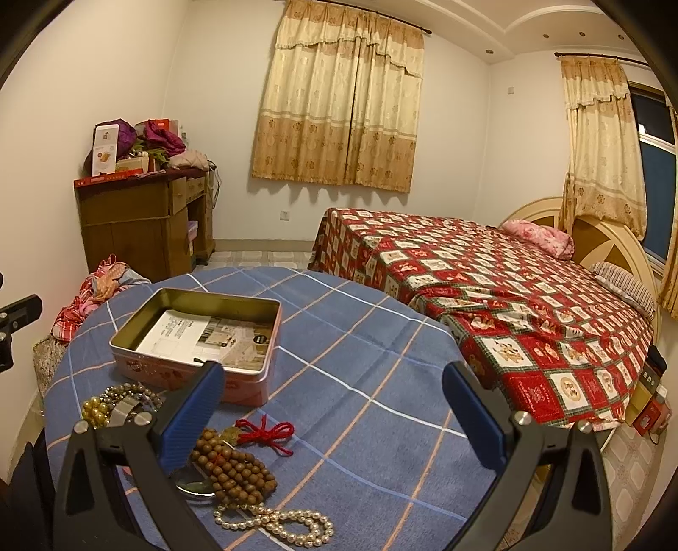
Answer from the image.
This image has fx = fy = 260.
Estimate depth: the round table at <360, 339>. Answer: 38cm, roughly.
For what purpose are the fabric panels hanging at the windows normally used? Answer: Blocking light and providing privacy.
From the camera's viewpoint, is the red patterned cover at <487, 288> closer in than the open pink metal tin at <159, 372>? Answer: no
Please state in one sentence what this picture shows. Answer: The picture shows a gripper over a blue cloth-covered table holding an open tin and several strands of beads, with a bed in the room behind it.
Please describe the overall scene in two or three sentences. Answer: The scene is a bedroom with pale walls, patterned beige and gold curtains, and a bed spread with a red patterned cover. In the foreground, the dark jaws of a gripper extend over a table covered in blue cloth with white and orange lines, on which lie an open tin, strands of beads and a red knotted cord. A brown wooden desk piled with assorted items stands against the wall at the left.
